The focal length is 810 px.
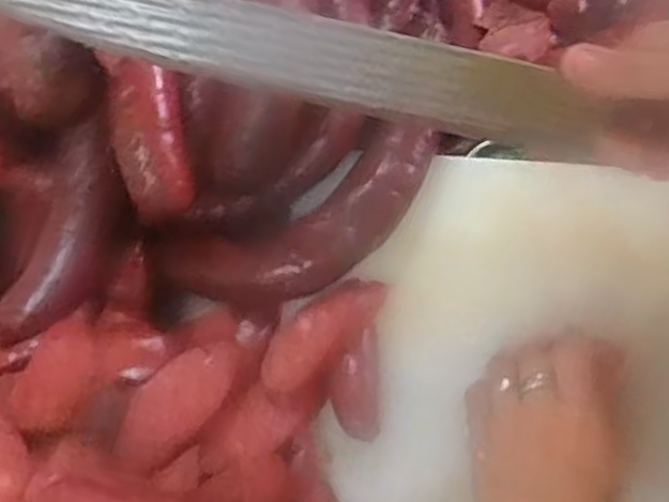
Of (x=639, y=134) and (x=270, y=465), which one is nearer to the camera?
(x=639, y=134)

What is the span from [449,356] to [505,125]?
167mm

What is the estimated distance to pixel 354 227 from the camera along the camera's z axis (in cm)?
47.2

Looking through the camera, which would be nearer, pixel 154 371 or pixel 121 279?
pixel 154 371

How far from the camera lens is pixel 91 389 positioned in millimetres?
456

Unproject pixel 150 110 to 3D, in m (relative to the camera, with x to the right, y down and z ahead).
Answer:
(-0.100, -0.076, 0.448)

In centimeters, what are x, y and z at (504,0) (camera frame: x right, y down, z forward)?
(11.1, -16.4, 52.2)

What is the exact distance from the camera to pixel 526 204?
0.479 metres

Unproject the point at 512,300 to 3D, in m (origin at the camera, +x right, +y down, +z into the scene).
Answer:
(0.107, 0.030, 0.482)

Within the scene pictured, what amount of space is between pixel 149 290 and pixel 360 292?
133 millimetres

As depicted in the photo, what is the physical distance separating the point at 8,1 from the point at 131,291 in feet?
0.755

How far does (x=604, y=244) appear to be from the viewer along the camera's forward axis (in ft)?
1.551

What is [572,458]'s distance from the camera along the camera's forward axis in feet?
1.316

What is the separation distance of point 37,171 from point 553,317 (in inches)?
13.09

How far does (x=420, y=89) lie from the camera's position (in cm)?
35.3

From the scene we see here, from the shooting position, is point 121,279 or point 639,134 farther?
point 121,279

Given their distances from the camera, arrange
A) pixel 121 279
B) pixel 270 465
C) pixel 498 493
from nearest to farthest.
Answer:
pixel 498 493 < pixel 270 465 < pixel 121 279

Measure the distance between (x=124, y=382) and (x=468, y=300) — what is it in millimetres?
204

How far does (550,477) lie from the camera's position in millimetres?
403

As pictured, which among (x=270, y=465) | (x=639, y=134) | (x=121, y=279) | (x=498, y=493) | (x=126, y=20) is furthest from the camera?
(x=121, y=279)

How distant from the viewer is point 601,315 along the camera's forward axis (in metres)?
0.473

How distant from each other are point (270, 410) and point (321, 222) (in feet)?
0.368

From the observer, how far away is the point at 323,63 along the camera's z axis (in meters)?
0.342
